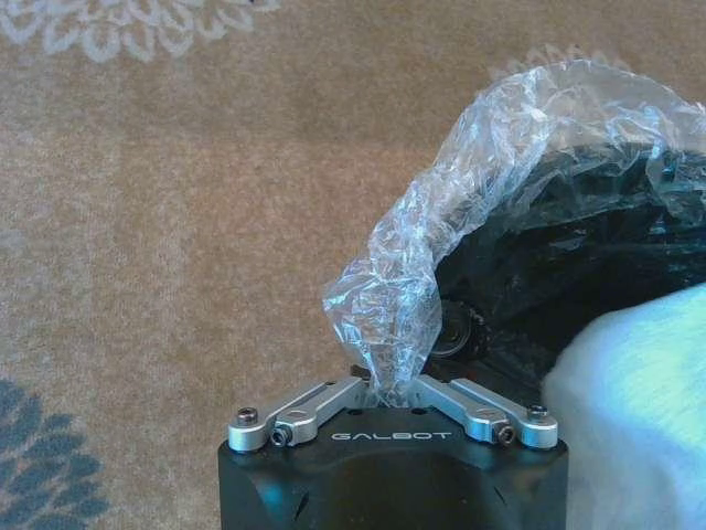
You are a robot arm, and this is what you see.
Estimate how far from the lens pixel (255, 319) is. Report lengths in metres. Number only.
0.431

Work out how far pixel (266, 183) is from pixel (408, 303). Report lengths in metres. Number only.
0.363

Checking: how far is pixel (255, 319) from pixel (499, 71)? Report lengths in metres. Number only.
0.519

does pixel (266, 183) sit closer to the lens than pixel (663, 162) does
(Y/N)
N

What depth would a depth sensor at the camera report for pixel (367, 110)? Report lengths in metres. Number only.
0.562

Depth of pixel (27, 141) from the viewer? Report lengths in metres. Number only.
0.445

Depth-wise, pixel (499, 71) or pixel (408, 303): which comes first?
pixel (408, 303)

